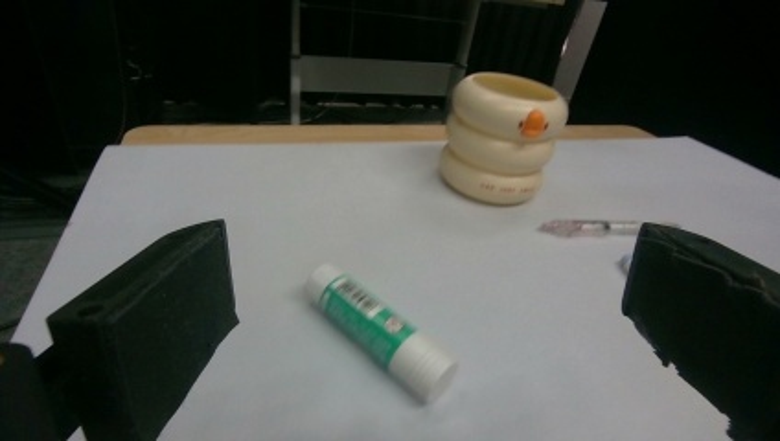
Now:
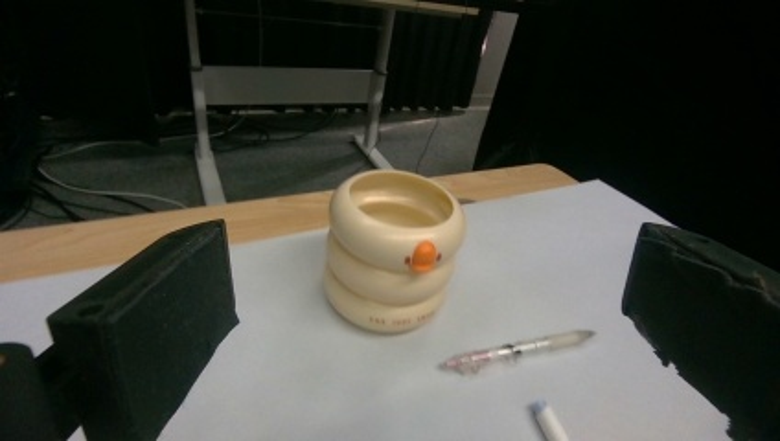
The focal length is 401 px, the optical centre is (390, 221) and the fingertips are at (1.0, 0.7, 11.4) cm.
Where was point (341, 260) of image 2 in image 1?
[460, 134]
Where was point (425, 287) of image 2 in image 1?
[531, 158]
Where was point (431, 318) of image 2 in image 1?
[529, 199]
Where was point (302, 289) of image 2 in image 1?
[418, 174]
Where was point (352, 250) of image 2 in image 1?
[472, 123]
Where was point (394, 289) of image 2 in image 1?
[506, 154]
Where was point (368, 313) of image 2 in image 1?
[480, 180]
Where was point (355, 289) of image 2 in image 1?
[470, 159]
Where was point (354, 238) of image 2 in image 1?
[475, 111]
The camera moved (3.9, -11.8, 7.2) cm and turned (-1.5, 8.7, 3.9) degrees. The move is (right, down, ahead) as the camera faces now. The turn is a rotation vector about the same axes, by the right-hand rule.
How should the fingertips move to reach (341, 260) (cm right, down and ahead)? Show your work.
Same point in image 1: (460, 134)
Lens distortion: small
Without the rotation = (460, 134) rotated by (1.5, -8.7, -3.9) degrees = (392, 122)
Disparity in y = 122 − 260 = -138 px
Pixels from centre = 122 − 221 = -99 px
Depth = (focal length × move down − pixels from centre × move ahead) ÷ disparity = (401 × (-11.8) − (-99) × 7.2) ÷ (-138) = (-4731.8 − (-712.8)) ÷ (-138) = -4019 ÷ (-138) = 29.1 cm
Right of the camera = (x − centre x) × depth ÷ focal length = (341 − 390) × 29.1 ÷ 401 = -3.6 cm
Down from the camera = (y − centre y) × depth ÷ focal length = (260 − 221) × 29.1 ÷ 401 = 2.8 cm
From the fingertips = (right, down, depth) − fingertips = (-3.6, 2.8, 29.1) − (1.0, 0.7, 11.4) = (-4.6, 2.1, 17.7) cm
Would the fingertips close on that exact spot? no
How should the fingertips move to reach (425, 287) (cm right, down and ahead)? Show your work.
Same point in image 1: (531, 158)
Lens distortion: small
Without the rotation = (531, 158) rotated by (1.5, -8.7, -3.9) degrees = (461, 143)
Disparity in y = 143 − 287 = -144 px
Pixels from centre = 143 − 221 = -78 px
Depth = (focal length × move down − pixels from centre × move ahead) ÷ disparity = (401 × (-11.8) − (-78) × 7.2) ÷ (-144) = (-4731.8 − (-561.6)) ÷ (-144) = -4170.2 ÷ (-144) = 29.0 cm
Right of the camera = (x − centre x) × depth ÷ focal length = (425 − 390) × 29.0 ÷ 401 = 2.5 cm
Down from the camera = (y − centre y) × depth ÷ focal length = (287 − 221) × 29.0 ÷ 401 = 4.8 cm
From the fingertips = (right, down, depth) − fingertips = (2.5, 4.8, 29.0) − (1.0, 0.7, 11.4) = (1.5, 4.1, 17.6) cm
Would the fingertips close on that exact spot? no
